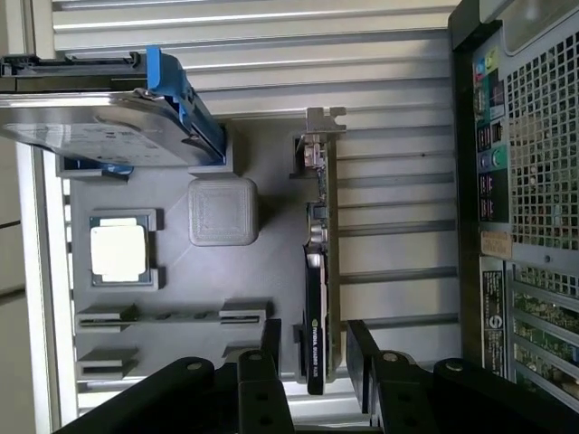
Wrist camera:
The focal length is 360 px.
Question: Estimate the camera's range to the grey tray @ <263, 272>.
Answer: The depth of the grey tray @ <263, 272> is 28.9 centimetres.

Question: Is the camera more than 40 centimetres away from pixel <81, 348>?
Answer: no

Question: Q: distance between the gpu @ <317, 299> and the grey tray @ <263, 272>?
Answer: A string stretched from the gpu @ <317, 299> to the grey tray @ <263, 272> would measure 8.2 centimetres.

Question: Please determine how far apart pixel <519, 189> and pixel <81, 348> are.
Answer: Measured point to point, pixel <519, 189> and pixel <81, 348> are 34.6 centimetres apart.

Question: Pixel <508, 366> is less than 10 centimetres from camera, true?
Answer: no

Question: Is it the case that the gpu @ <317, 299> is closer to the camera than pixel <179, 26>?
Answer: yes

